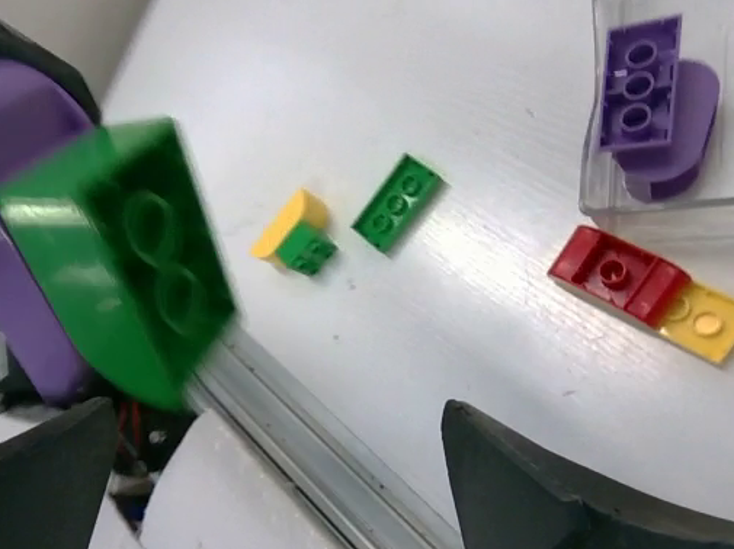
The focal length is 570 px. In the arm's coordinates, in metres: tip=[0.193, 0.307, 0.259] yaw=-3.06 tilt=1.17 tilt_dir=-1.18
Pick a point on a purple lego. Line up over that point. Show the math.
Purple lego: at (643, 53)
Where the gripper would land: (276, 413)
Gap right in the image ≈ 0.085 m
Gap up in the image ≈ 0.186 m
Image right, in the arm's axes = (cos(yaw), sin(yaw)) = (cos(-3.06), sin(-3.06)) = (-0.997, -0.082)
Image up, in the arm's axes = (-sin(yaw), cos(yaw)) = (0.082, -0.997)
Move = gap right × image right + gap up × image up = 0.085 × (-0.997, -0.082) + 0.186 × (0.082, -0.997) = (-0.069, -0.192) m
Target = tip + move = (0.193, 0.307) + (-0.069, -0.192) = (0.124, 0.115) m
Length of the move = √((-0.069)² + (-0.192)²) = 0.204 m
Lined up before the move (within 0.02 m)? 0.204 ≥ 0.02, so no
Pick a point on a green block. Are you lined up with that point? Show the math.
Green block: at (106, 221)
Where the gripper would land: (276, 413)
Gap right in the image ≈ 0.014 m (as if seen from straight overhead; perspective puts the point's pixel left of the landing spot)
Gap up in the image ≈ 0.027 m
Image right, in the arm's axes = (cos(yaw), sin(yaw)) = (cos(-3.06), sin(-3.06)) = (-0.997, -0.082)
Image up, in the arm's axes = (-sin(yaw), cos(yaw)) = (0.082, -0.997)
Move = gap right × image right + gap up × image up = 0.014 × (-0.997, -0.082) + 0.027 × (0.082, -0.997) = (-0.012, -0.028) m
Target = tip + move = (0.193, 0.307) + (-0.012, -0.028) = (0.181, 0.279) m
Length of the move = √((-0.012)² + (-0.028)²) = 0.030 m
Lined up (within 0.02 m)? 0.030 ≥ 0.02, so no
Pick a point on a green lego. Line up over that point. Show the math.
Green lego: at (307, 249)
Where the gripper would land: (276, 413)
Gap right in the image ≈ -0.132 m (as if seen from straight overhead; perspective puts the point's pixel right of the landing spot)
Gap up in the image ≈ 0.135 m
Image right, in the arm's axes = (cos(yaw), sin(yaw)) = (cos(-3.06), sin(-3.06)) = (-0.997, -0.082)
Image up, in the arm's axes = (-sin(yaw), cos(yaw)) = (0.082, -0.997)
Move = gap right × image right + gap up × image up = -0.132 × (-0.997, -0.082) + 0.135 × (0.082, -0.997) = (0.143, -0.124) m
Target = tip + move = (0.193, 0.307) + (0.143, -0.124) = (0.336, 0.183) m
Length of the move = √(0.143² + (-0.124)²) = 0.189 m
Lined up before the move (within 0.02 m)? 0.189 ≥ 0.02, so no
